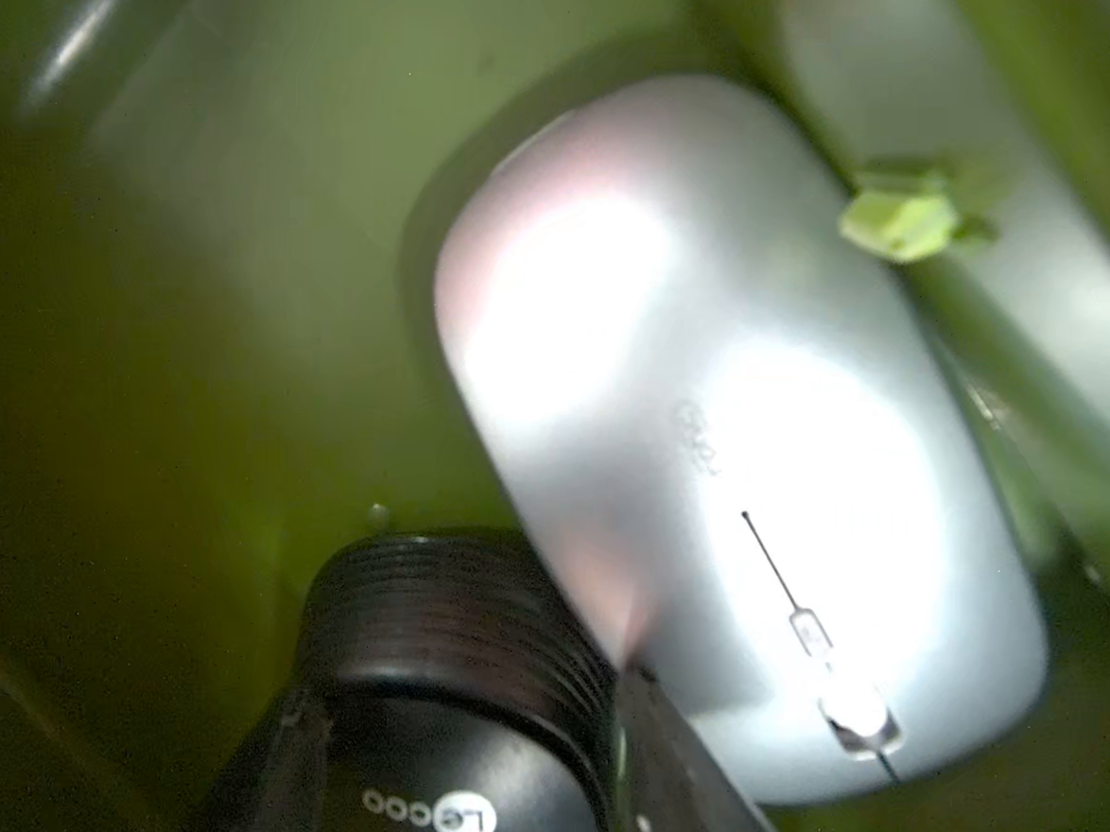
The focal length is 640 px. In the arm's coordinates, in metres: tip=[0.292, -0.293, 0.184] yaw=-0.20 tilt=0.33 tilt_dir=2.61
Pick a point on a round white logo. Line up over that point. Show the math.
Round white logo: at (460, 810)
Where the gripper would land: (465, 723)
Gap right in the image ≈ 0.000 m
Gap up in the image ≈ -0.011 m
Image right, in the arm's axes = (cos(yaw), sin(yaw)) = (cos(-0.20), sin(-0.20)) = (0.980, -0.199)
Image up, in the arm's axes = (-sin(yaw), cos(yaw)) = (0.199, 0.980)
Move = gap right × image right + gap up × image up = 0.000 × (0.980, -0.199) + (-0.011) × (0.199, 0.980) = (-0.002, -0.011) m
Target = tip + move = (0.292, -0.293) + (-0.002, -0.011) = (0.290, -0.304) m
Distance to move = √((-0.002)² + (-0.011)²) = 0.011 m
Lined up before moving (within 0.02 m)? 0.011 < 0.02, so yes
